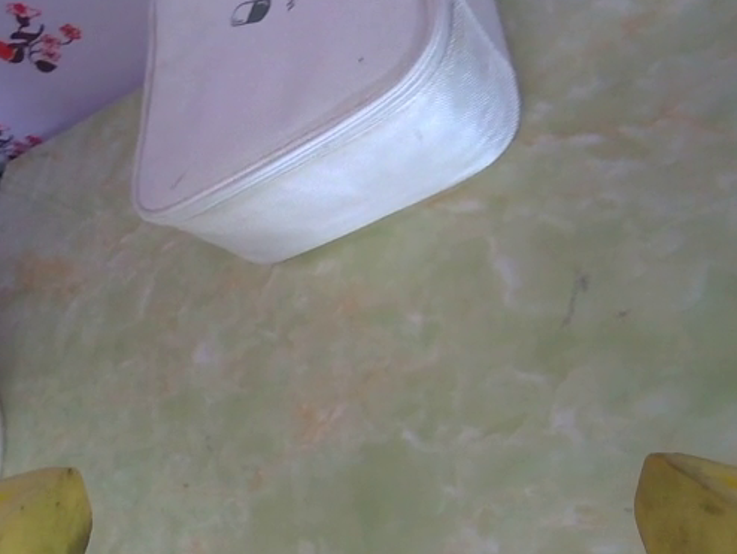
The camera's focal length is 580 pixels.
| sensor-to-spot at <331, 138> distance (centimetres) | 28.1 |
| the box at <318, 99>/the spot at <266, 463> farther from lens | spot at <266, 463> |
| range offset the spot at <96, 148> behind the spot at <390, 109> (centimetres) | 35.8 |
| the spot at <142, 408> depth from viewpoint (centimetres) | 43.9 |
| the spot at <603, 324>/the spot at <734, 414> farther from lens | spot at <603, 324> |
